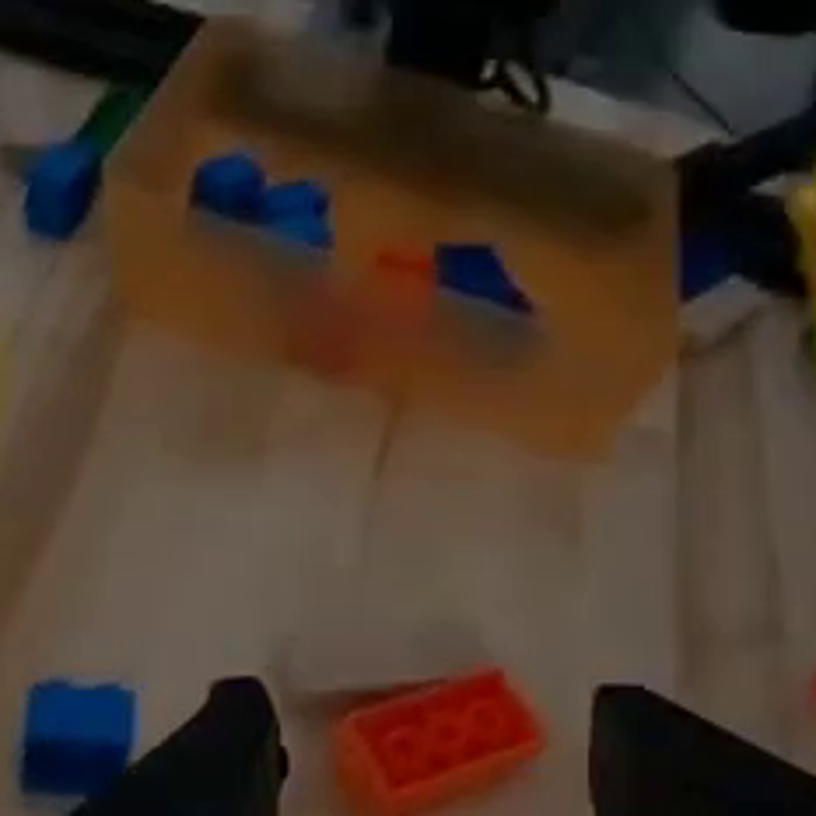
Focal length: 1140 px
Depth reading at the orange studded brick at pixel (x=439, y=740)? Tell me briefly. Around 14.9 inches.
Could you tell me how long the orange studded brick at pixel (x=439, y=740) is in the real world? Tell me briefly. About 2.8 inches.
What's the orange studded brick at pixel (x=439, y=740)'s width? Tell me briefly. I'd put it at 1.5 inches.
